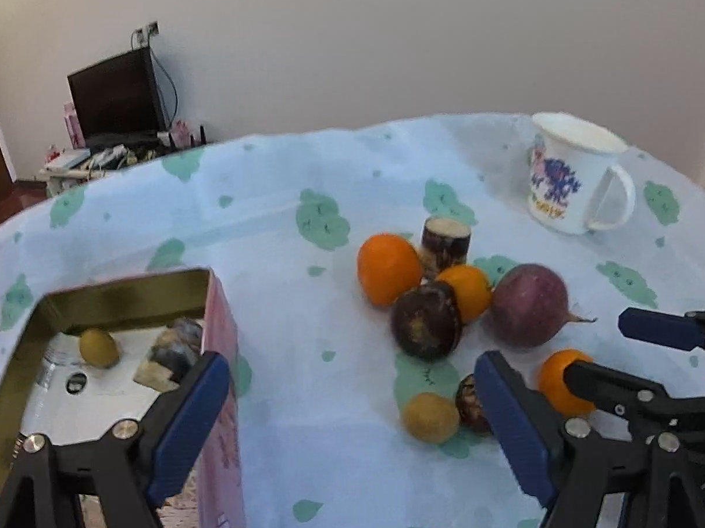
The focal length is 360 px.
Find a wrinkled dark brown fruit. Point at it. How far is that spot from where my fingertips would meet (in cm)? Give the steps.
Where the fingertips would meet: at (350, 352), depth ≈ 13.1 cm
Wrinkled dark brown fruit: at (426, 323), depth ≈ 18.8 cm
Ahead = object depth - fingertip depth = 18.8 - 13.1 = 5.7 cm
Right of the fingertips ≈ 4.1 cm
Down from the fingertips ≈ -0.1 cm
Straight-line distance = √(ahead² + right² + down²) = √(5.7² + 4.1² + (-0.1)²) = 7.0 cm
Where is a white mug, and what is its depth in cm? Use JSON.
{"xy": [574, 155], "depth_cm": 24.7}
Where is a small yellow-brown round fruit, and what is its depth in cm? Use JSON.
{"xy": [429, 417], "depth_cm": 15.1}
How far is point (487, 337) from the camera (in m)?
0.211
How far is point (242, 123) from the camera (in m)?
1.427
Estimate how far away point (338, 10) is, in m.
1.035
